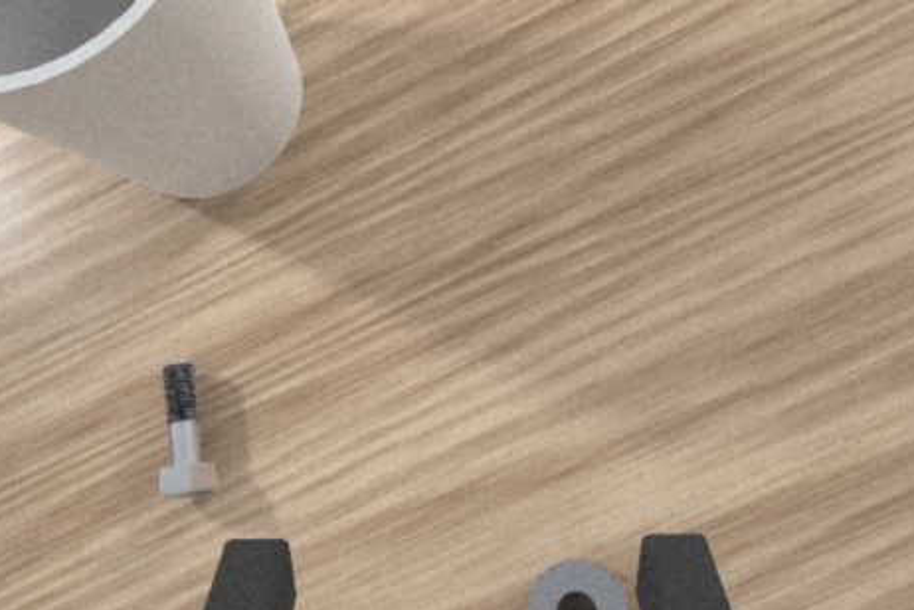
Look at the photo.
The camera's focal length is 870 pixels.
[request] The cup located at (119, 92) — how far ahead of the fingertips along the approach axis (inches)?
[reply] The cup located at (119, 92) is 2.6 in ahead.
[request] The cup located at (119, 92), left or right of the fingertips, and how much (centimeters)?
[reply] Just about 6.5 cm left.
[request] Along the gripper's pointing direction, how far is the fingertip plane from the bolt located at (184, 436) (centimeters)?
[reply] 6.9 cm ahead.
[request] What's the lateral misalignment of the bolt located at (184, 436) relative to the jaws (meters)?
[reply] Should be 0.066 m left.
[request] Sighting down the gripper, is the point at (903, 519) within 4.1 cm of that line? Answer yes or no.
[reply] no
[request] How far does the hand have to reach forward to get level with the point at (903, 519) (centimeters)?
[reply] 4.1 cm.
